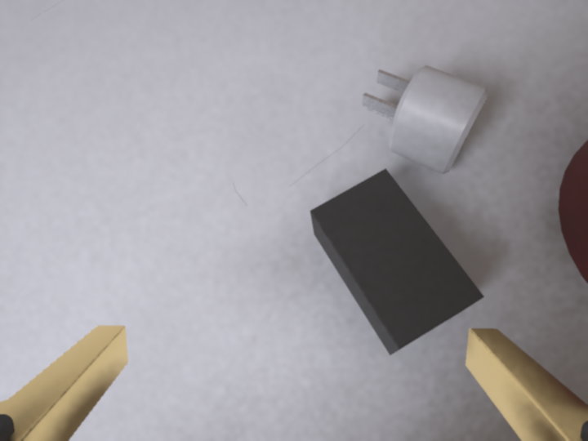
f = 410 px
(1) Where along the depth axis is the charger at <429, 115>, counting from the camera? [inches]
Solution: 5.8 inches
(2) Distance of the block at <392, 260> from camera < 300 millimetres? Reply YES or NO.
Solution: YES
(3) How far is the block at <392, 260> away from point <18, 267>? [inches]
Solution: 6.2 inches
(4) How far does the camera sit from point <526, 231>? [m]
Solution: 0.162 metres
